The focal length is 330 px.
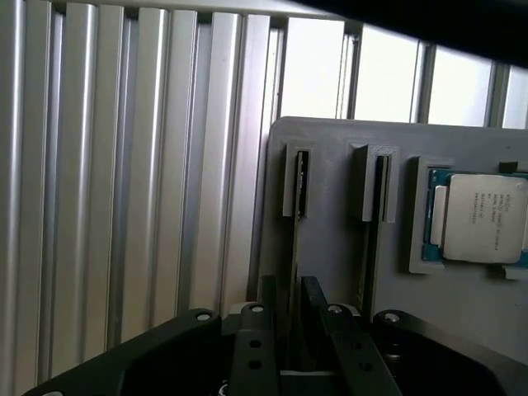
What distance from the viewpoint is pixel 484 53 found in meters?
0.169

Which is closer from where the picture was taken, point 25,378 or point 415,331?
point 415,331

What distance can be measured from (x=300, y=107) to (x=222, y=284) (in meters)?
0.105

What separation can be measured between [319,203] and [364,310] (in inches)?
2.25

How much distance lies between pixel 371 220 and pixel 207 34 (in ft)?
0.426

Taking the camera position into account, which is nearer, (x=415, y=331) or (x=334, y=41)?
(x=415, y=331)

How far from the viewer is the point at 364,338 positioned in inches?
3.60

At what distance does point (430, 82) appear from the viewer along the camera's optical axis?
0.561ft

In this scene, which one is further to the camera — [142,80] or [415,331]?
[142,80]

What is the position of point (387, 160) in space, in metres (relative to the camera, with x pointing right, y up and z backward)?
(0.055, 0.018, -0.144)

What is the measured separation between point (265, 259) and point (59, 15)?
0.176 meters

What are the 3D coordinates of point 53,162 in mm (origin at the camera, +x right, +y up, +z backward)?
(-117, 22, -180)

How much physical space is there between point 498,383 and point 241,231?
0.412 ft

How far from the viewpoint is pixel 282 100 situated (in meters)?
0.173

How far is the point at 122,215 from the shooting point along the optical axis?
0.593ft

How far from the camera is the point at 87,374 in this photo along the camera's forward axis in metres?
0.075

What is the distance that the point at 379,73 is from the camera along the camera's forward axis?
171 millimetres

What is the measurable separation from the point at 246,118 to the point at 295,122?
0.088 ft

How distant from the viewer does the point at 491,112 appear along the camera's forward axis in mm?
171

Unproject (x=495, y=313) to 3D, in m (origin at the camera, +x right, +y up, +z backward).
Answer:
(0.122, -0.059, -0.168)

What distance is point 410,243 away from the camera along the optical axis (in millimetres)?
161
